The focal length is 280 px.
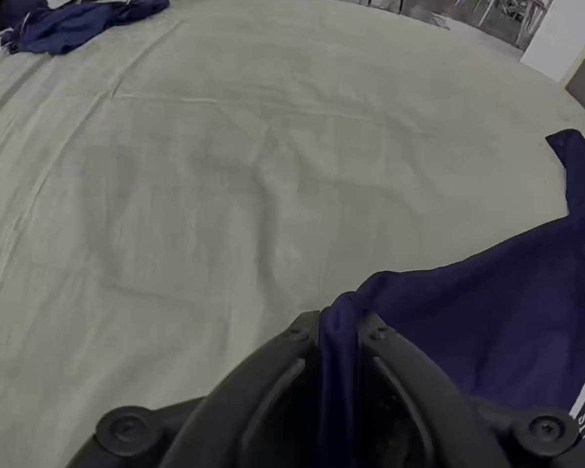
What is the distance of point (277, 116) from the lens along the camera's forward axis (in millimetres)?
271

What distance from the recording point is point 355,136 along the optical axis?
265mm

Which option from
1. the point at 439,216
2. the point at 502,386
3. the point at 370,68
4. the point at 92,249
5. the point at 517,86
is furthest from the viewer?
the point at 517,86

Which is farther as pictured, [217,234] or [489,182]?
[489,182]

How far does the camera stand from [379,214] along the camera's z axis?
0.222 m

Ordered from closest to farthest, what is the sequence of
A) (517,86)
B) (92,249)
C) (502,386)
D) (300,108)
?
1. (502,386)
2. (92,249)
3. (300,108)
4. (517,86)

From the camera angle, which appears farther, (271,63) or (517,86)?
(517,86)

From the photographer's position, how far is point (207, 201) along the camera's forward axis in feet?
0.711

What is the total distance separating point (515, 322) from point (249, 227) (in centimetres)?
19.4

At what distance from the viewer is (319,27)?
1.337 ft

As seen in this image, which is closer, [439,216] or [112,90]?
[439,216]

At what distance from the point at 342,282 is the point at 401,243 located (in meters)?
0.060

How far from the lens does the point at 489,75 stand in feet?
1.332

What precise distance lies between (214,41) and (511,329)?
0.492 m

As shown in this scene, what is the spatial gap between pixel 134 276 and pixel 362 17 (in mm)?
630

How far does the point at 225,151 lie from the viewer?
0.242 metres

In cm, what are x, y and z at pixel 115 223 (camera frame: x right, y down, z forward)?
(-14.3, -0.5, 20.1)

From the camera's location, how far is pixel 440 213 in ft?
0.745

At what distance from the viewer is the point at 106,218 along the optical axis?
0.202m

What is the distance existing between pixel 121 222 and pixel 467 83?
528 millimetres

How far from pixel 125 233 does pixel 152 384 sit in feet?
0.365

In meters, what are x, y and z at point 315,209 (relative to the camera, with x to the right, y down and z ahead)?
(0.018, -0.019, 0.220)

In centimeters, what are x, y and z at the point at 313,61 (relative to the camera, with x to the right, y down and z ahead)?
(2.3, -23.8, 33.7)
